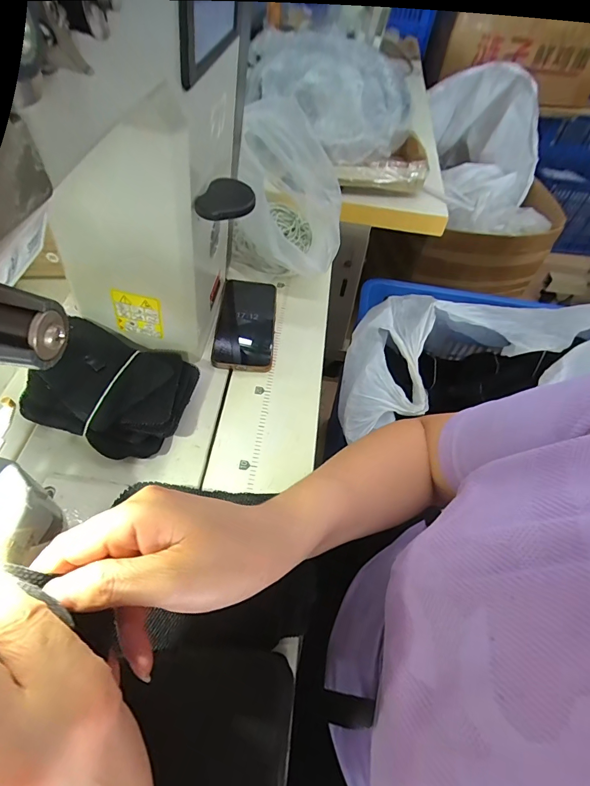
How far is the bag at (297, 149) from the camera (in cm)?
56.7
